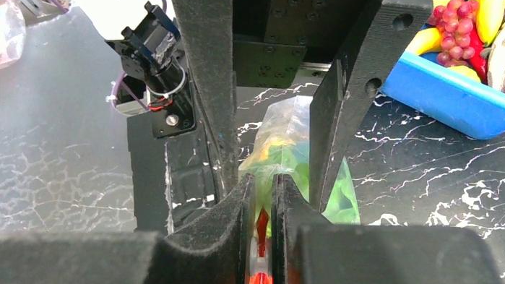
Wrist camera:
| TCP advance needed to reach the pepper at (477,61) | 28.7 centimetres |
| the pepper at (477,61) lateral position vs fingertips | right 29.1 centimetres |
